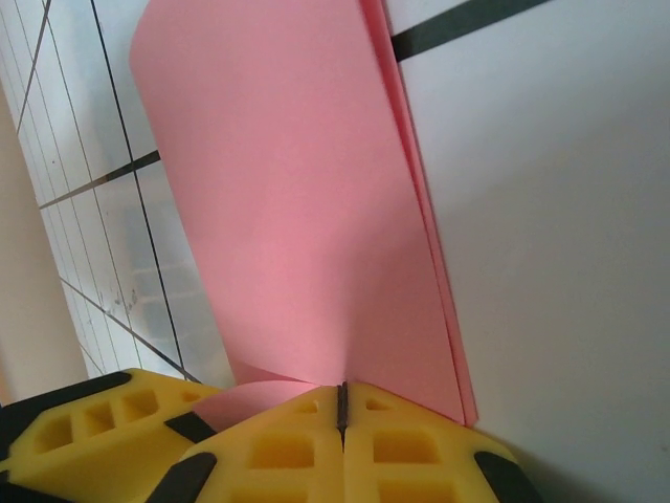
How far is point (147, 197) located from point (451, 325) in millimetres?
153

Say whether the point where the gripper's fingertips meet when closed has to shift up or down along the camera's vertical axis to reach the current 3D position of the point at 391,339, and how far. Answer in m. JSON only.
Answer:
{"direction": "up", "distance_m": 0.019}

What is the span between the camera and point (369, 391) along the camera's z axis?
8.5 centimetres

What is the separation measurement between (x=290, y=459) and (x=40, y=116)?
41.3cm

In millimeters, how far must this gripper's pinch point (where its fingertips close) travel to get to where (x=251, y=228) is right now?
51

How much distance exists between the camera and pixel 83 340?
55.6cm

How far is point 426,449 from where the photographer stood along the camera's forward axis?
71 millimetres

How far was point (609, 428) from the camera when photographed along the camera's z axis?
0.053m

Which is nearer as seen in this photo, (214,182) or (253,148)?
(253,148)

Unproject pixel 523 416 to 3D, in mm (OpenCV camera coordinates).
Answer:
(29, 24, 62)

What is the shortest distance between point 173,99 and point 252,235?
0.178 ft

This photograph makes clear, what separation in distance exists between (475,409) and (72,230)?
1.338ft

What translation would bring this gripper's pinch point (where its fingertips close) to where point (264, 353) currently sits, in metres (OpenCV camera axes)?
(-0.023, -0.005, 0.031)

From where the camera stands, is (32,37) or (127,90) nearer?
(127,90)

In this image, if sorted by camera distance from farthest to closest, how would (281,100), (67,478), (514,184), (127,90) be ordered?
(127,90), (67,478), (281,100), (514,184)

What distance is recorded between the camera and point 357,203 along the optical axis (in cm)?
7.7

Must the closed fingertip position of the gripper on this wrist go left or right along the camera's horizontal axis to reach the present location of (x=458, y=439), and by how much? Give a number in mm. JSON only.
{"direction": "right", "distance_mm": 18}

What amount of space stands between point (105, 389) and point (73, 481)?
30mm

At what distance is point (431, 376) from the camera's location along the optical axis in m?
0.074

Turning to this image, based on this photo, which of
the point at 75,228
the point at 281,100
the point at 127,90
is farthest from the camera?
the point at 75,228

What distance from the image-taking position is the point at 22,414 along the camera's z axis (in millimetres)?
123

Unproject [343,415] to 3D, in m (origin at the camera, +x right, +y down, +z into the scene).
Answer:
(0.002, 0.029, 0.075)

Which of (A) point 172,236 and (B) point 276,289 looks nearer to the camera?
(B) point 276,289

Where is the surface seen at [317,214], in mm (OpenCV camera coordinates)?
(-4, -9, 87)

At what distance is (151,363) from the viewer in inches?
10.10

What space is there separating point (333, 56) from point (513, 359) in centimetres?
5.8

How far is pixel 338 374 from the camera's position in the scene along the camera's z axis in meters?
0.097
